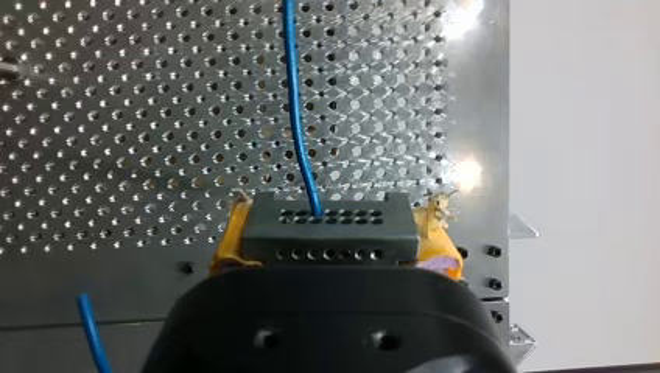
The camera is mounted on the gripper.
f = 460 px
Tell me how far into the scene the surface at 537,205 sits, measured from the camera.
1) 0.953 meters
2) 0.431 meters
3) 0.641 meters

2

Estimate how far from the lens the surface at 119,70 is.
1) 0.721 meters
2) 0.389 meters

2

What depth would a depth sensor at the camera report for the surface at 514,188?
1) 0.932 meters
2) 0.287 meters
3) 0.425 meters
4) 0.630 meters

3

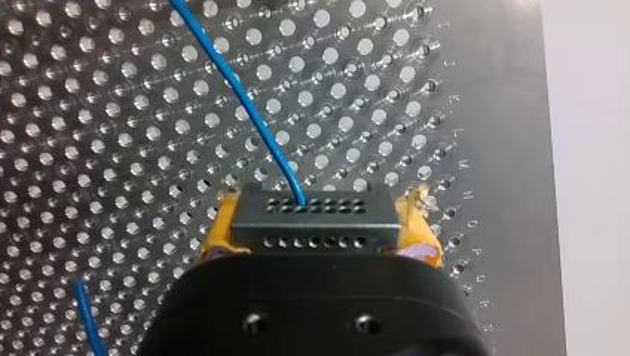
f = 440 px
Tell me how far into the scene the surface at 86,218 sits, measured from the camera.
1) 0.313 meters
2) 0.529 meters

1

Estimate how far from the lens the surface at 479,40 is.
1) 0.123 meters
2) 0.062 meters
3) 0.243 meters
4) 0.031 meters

3

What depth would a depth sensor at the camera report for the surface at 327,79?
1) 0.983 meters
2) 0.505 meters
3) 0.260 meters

3

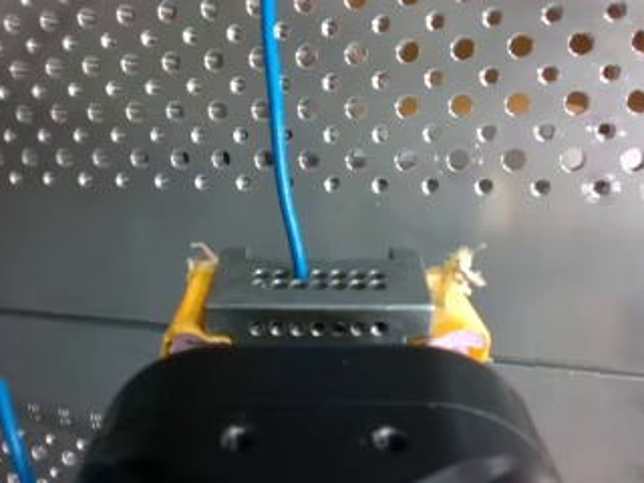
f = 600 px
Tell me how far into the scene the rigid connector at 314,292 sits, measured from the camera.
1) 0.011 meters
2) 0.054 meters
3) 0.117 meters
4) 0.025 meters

3

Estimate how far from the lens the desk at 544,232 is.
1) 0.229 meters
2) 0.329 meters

1

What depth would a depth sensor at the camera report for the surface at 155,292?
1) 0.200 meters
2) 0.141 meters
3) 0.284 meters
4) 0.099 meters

3

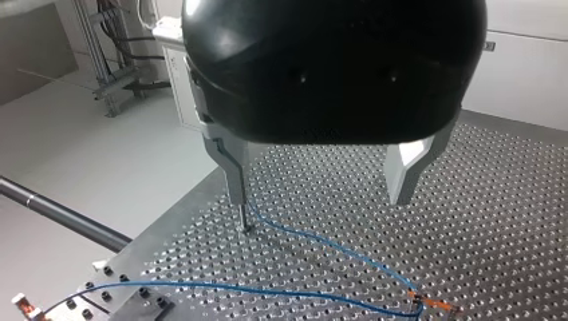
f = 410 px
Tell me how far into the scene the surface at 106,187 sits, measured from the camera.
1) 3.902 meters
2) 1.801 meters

2

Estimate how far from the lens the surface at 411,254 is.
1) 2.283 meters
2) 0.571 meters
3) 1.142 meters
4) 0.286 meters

2

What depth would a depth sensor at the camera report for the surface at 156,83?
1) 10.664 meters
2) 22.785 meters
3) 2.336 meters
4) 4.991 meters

3

